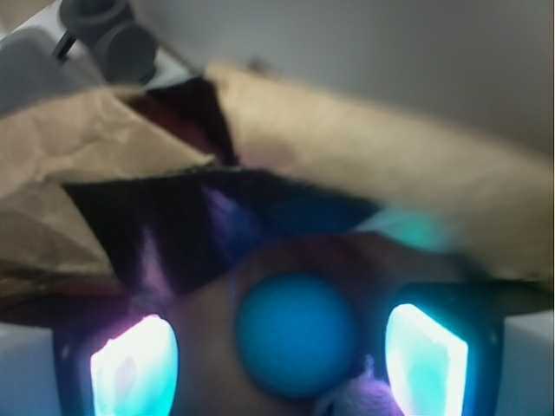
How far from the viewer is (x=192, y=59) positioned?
172mm

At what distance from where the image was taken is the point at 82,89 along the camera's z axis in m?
0.167

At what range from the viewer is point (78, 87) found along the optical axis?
167 mm

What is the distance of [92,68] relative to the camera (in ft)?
0.550
